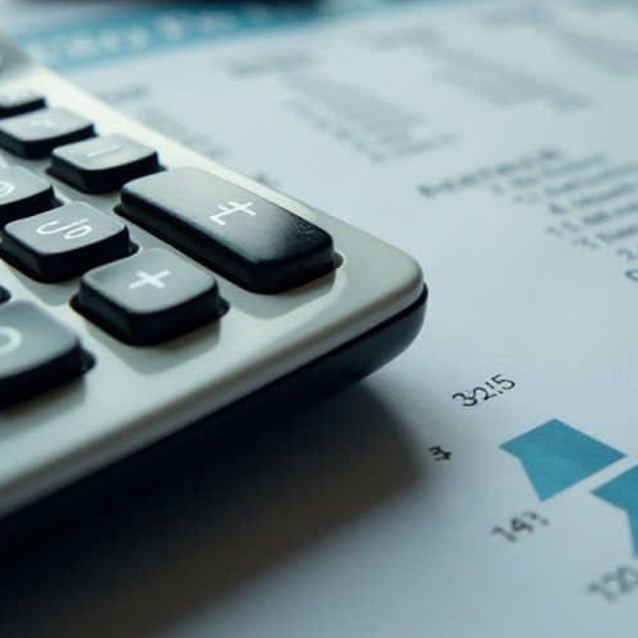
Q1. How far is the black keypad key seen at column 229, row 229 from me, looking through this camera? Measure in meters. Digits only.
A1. 0.189

